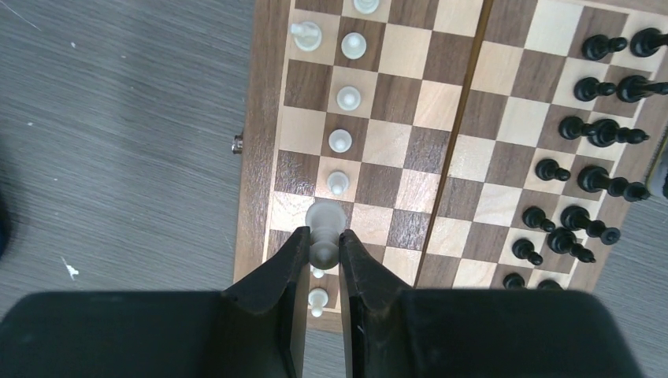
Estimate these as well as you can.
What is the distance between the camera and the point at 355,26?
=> Around 21.8 cm.
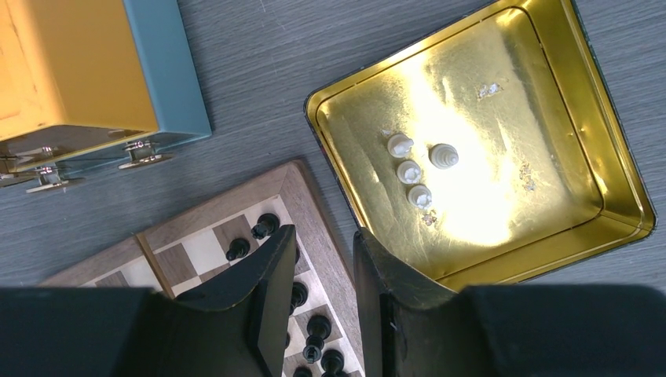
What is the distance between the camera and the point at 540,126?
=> Around 24.9 cm.
